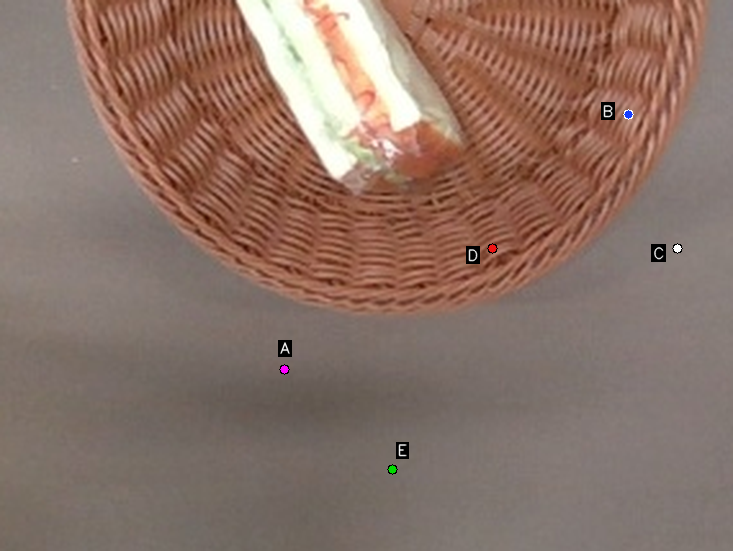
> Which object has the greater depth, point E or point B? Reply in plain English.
Point E is the farther one.
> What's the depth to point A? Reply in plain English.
Approximately 0.594m.
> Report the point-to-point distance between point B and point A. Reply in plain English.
The distance is about 0.243m.
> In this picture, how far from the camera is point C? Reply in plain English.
Somewhere near 0.552m.
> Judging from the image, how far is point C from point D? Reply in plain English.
About 0.113m.
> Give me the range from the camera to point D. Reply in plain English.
Maybe 0.518m.
